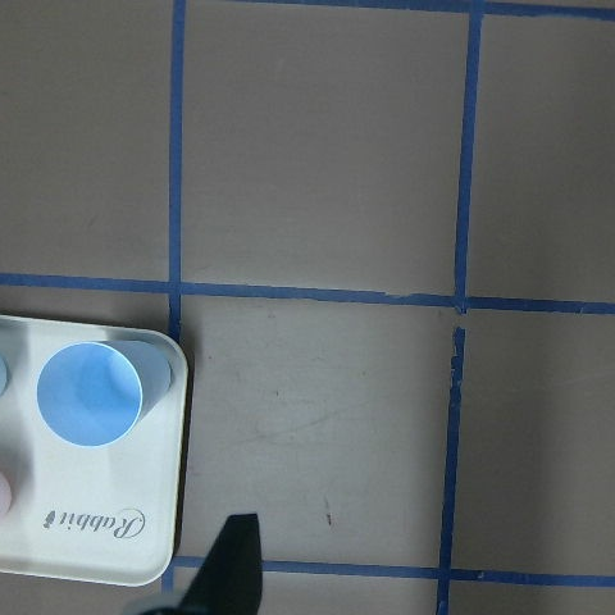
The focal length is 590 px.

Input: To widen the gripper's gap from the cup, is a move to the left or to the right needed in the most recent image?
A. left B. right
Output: B
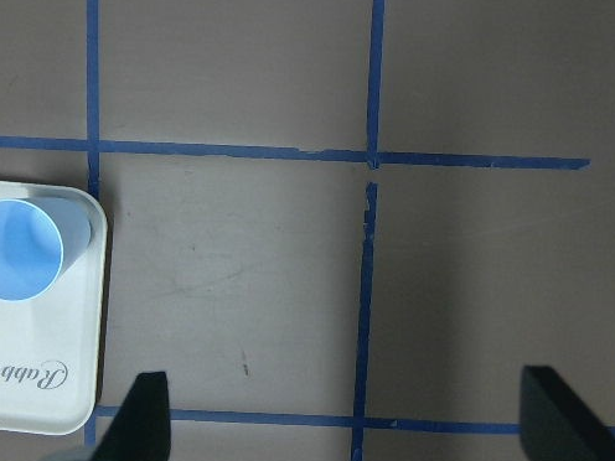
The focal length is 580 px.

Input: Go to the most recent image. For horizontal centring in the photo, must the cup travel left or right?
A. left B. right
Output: B
